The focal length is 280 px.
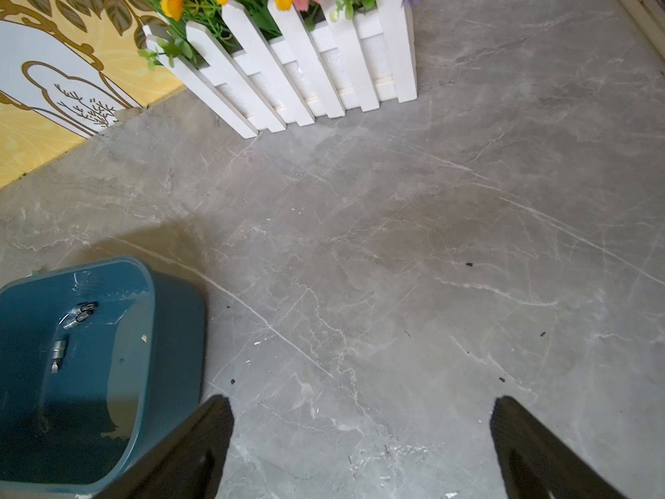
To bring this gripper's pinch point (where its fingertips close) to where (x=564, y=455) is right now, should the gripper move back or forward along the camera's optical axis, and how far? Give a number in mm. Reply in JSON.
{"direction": "back", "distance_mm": 30}

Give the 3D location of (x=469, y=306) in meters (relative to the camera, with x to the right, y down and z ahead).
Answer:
(0.107, 0.041, 0.209)

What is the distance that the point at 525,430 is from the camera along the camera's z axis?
0.074 metres

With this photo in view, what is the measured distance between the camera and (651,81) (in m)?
0.197

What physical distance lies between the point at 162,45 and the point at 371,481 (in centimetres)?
34.5

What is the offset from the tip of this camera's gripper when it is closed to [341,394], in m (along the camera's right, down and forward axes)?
(0.000, 0.059, 0.135)

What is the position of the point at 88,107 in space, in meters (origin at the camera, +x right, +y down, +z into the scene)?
(-0.366, -0.200, 0.460)

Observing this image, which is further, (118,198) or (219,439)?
(118,198)

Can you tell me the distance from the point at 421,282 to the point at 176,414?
22.9 cm

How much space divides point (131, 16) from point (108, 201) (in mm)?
218

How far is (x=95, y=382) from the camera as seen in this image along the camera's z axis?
330 mm

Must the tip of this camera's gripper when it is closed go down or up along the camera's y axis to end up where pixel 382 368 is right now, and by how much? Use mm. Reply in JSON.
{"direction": "down", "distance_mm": 38}

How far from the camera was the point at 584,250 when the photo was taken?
0.617 ft

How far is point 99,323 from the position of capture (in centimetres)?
35.1

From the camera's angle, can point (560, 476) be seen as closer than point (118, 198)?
Yes

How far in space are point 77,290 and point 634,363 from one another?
1.669ft

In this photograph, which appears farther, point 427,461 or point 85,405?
point 85,405

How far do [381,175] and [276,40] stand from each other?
134 millimetres

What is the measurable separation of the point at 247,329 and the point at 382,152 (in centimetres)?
20.5

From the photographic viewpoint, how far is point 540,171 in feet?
0.696

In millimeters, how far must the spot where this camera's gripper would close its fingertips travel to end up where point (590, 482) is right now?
61

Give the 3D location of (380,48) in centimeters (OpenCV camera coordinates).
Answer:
(4.2, -15.7, 23.3)

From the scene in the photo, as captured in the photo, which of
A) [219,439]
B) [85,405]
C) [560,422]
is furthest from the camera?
[85,405]

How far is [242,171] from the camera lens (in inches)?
13.18

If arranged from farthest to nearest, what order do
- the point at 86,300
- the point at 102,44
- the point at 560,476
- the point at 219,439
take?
the point at 102,44, the point at 86,300, the point at 219,439, the point at 560,476

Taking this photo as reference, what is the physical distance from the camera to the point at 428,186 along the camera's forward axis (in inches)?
9.63

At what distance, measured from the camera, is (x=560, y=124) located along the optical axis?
215 mm
